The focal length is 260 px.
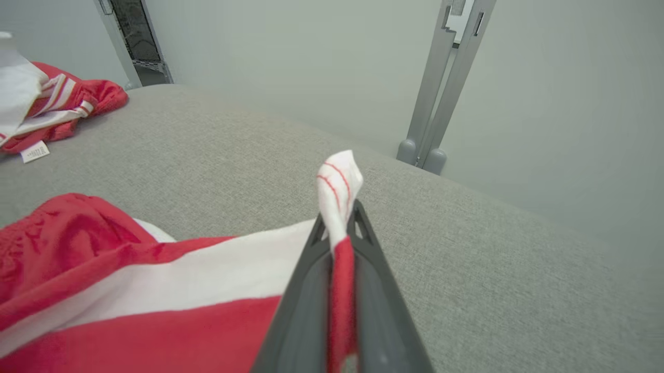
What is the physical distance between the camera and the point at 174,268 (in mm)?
149

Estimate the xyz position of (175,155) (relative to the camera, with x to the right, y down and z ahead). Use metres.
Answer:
(-0.175, -0.035, 0.285)

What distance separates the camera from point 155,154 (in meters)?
0.285

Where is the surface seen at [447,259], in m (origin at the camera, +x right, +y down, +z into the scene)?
(0.094, 0.058, 0.203)

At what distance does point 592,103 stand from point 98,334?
620 mm

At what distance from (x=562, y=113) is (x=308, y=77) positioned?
0.523 metres

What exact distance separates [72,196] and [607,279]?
1.415 ft

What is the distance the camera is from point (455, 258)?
8.05 inches

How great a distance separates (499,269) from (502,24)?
398 millimetres

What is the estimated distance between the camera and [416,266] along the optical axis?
19.5 cm

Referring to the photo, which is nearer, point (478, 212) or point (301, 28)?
point (478, 212)

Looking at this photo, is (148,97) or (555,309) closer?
(555,309)

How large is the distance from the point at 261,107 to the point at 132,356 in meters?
0.767

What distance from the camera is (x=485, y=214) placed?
0.819 feet

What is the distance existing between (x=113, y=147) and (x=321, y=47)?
0.461 m

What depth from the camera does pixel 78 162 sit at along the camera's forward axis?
10.72 inches

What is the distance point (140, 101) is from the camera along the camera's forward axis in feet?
1.310

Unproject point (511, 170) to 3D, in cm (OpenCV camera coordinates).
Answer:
(35.8, -3.1, 50.0)

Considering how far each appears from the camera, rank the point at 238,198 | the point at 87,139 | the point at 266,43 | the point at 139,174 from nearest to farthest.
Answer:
the point at 238,198
the point at 139,174
the point at 87,139
the point at 266,43

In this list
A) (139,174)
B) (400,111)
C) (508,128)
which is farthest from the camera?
(400,111)

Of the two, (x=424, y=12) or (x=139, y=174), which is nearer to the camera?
(x=139, y=174)

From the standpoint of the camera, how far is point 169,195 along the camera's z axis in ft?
0.782

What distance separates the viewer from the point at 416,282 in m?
0.185
